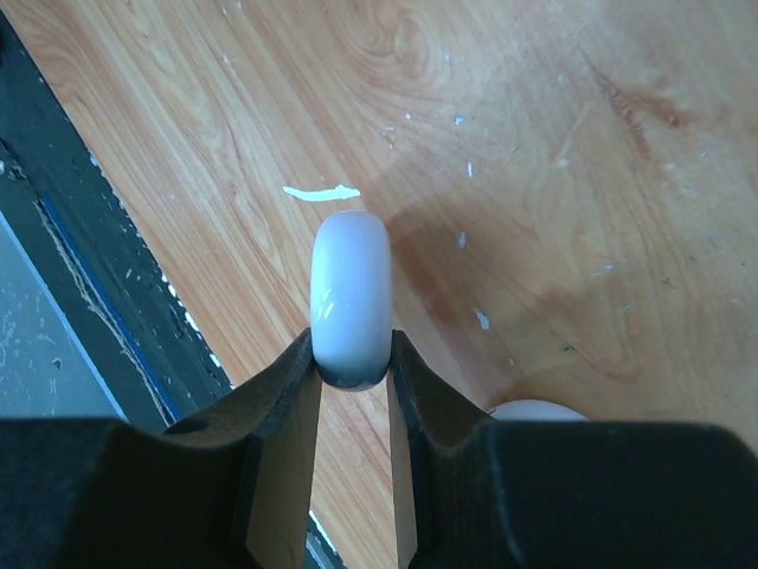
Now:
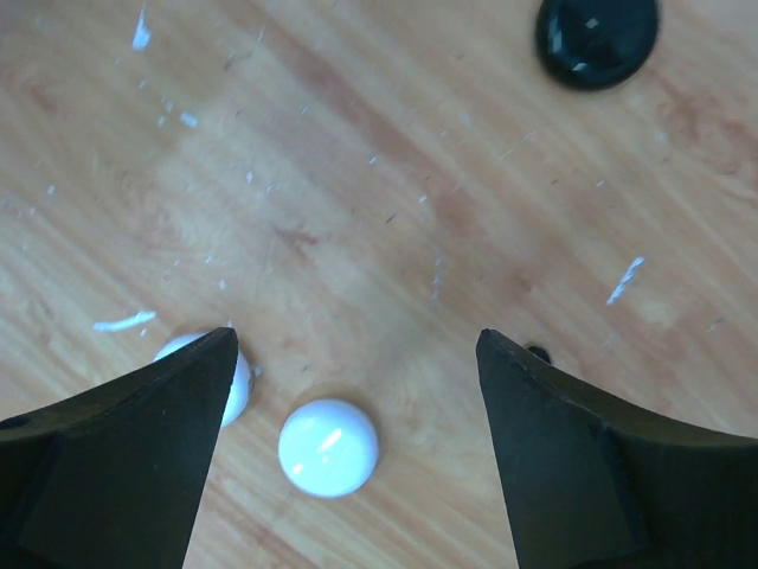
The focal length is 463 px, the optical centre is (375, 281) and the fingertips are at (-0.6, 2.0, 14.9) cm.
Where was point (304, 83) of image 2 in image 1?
out of view
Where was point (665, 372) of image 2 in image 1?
out of view
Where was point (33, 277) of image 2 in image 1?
[229, 105]
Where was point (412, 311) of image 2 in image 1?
out of view
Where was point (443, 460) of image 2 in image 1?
out of view
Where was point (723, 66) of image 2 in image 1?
out of view
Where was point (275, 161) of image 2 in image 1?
out of view
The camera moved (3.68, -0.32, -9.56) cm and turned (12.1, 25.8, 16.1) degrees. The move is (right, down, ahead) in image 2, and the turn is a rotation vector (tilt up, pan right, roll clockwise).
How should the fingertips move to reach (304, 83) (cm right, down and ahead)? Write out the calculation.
Match in image 1: out of view, so can't triangulate
Estimated depth ≈ 20.9 cm
Right of the camera = (x - centre x) · depth / focal length = (304 - 375) · 20.9 / 463 = -3.2 cm
Down from the camera = (y - centre y) · depth / focal length = (83 - 281) · 20.9 / 463 = -8.9 cm
From the fingertips = (right, down, depth) - fingertips = (-3.2, -8.9, 20.9) - (-0.6, 2.0, 14.9) = (-2.6, -10.9, 6.0) cm
Would the fingertips close on that exact spot? no
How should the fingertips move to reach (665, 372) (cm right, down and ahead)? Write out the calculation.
Match in image 1: out of view, so can't triangulate
Estimated depth ≈ 22.7 cm
Right of the camera ≈ 14.4 cm
Down from the camera ≈ 4.5 cm
From the fingertips = (right, down, depth) - fingertips = (14.4, 4.5, 22.7) - (-0.6, 2.0, 14.9) = (15.0, 2.5, 7.8) cm
Would the fingertips close on that exact spot? no
